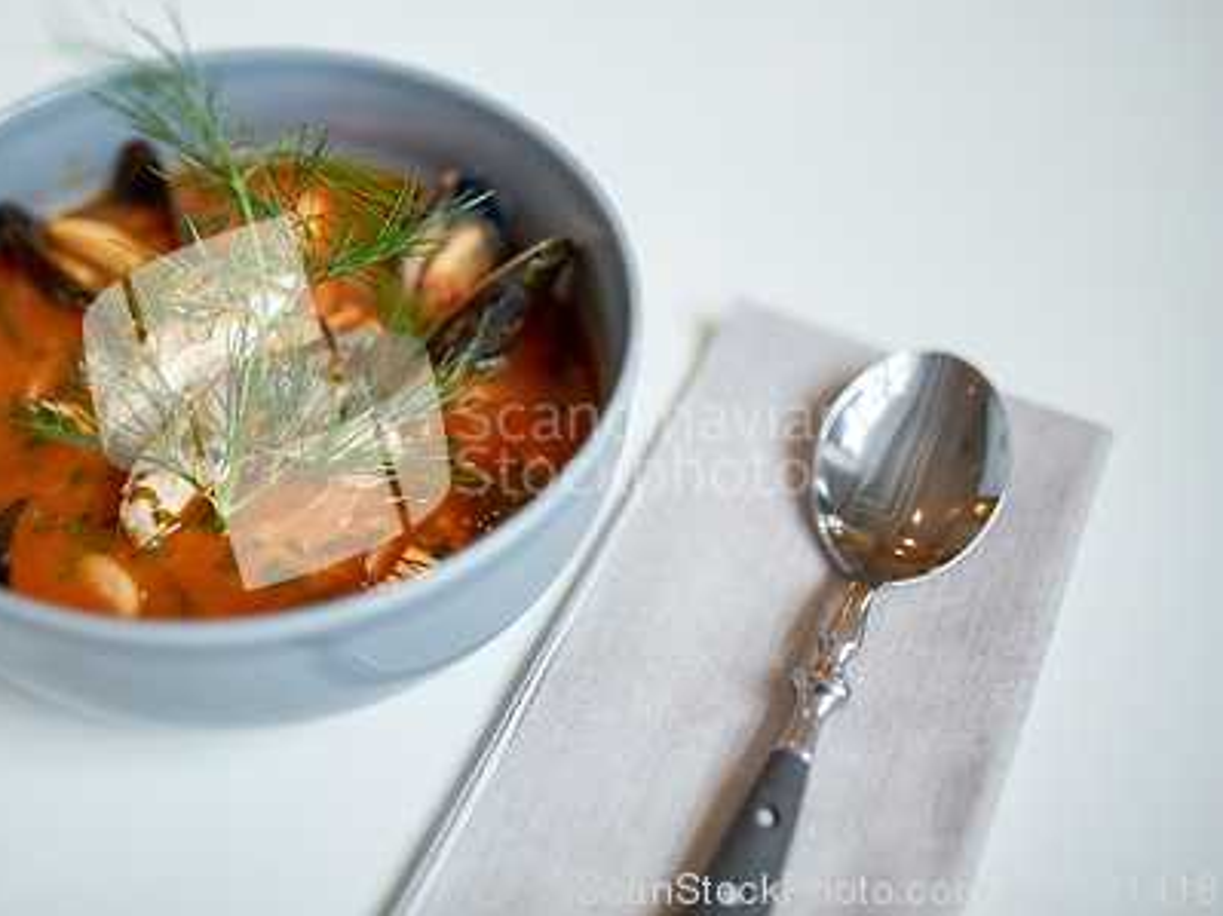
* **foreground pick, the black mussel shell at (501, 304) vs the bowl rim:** The bowl rim
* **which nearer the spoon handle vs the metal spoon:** The spoon handle
